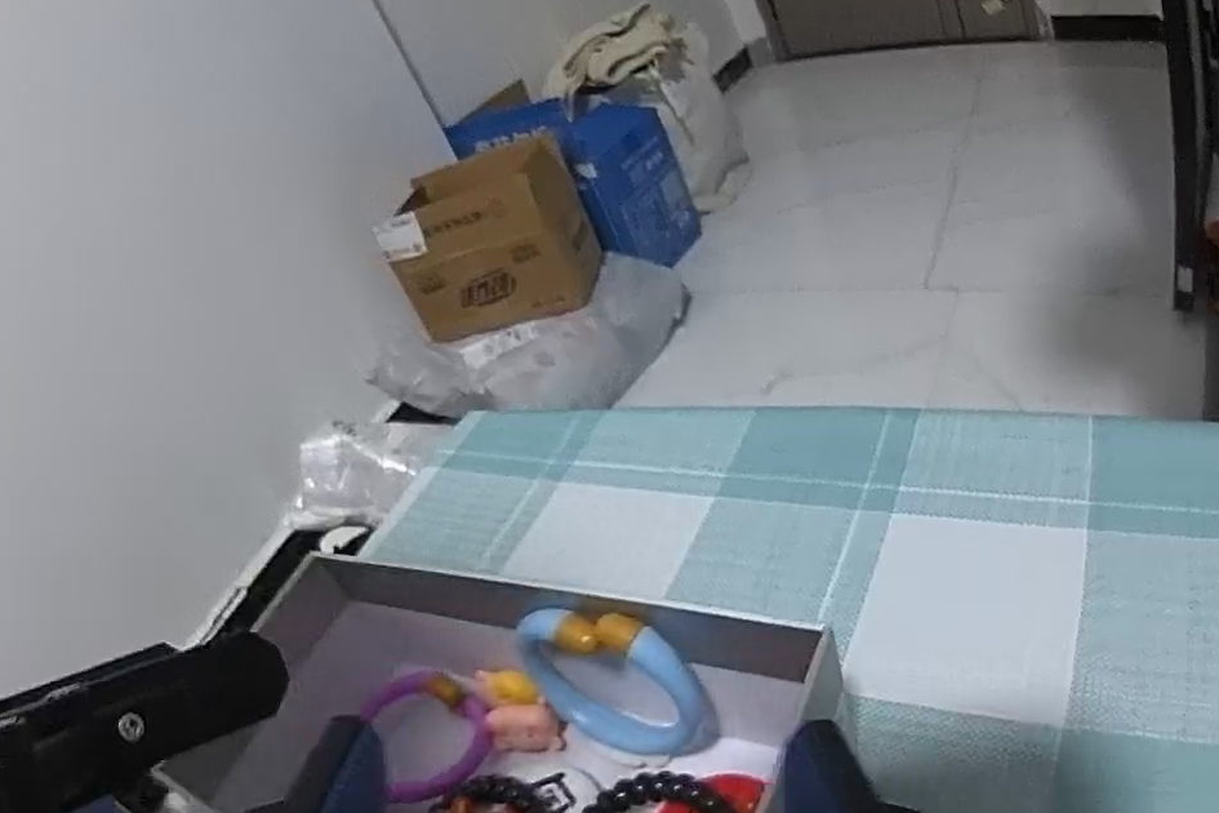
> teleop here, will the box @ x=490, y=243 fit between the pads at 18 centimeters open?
Nope
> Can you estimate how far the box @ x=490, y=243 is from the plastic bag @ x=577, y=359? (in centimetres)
20.5 centimeters
